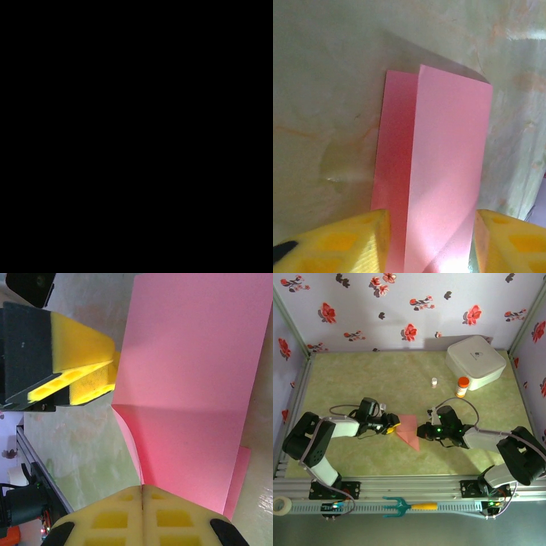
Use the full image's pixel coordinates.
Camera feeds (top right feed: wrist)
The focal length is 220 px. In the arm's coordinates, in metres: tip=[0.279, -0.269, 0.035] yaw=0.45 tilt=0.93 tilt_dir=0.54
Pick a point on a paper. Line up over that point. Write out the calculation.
Paper: pixel (440, 159)
Where the gripper would land: (427, 203)
Offset right in the picture ~ 0.012 m
Offset up in the picture ~ 0.016 m
Picture right, in the arm's axes = (cos(yaw), sin(yaw)) = (cos(0.45), sin(0.45)) = (0.900, 0.435)
Picture up, in the arm's axes = (-sin(yaw), cos(yaw)) = (-0.435, 0.900)
Move = offset right * picture right + offset up * picture up = 0.012 * (0.900, 0.435) + 0.016 * (-0.435, 0.900) = (0.004, 0.020) m
Goal = tip + move = (0.279, -0.269) + (0.004, 0.020) = (0.283, -0.249) m
Length of the move = sqrt(0.004**2 + 0.020**2) = 0.02040 m
Lined up before moving (within 0.02 m)? 0.02040 >= 0.02, so no
